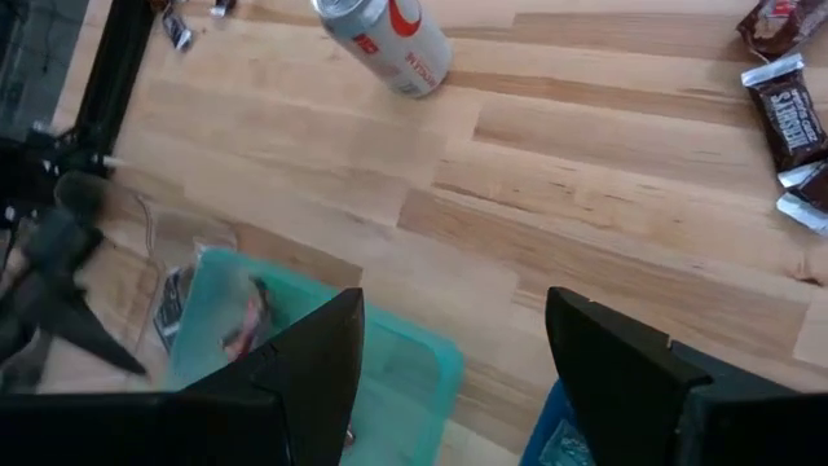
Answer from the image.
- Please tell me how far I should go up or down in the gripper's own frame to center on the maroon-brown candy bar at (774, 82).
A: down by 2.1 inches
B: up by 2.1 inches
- B
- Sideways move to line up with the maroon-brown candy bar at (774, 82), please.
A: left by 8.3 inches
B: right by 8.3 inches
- B
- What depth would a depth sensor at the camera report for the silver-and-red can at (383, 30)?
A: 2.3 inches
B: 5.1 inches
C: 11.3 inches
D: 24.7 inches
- C
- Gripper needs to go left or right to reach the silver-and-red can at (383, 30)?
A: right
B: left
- B
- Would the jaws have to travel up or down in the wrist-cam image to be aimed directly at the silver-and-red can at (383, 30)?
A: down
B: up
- B
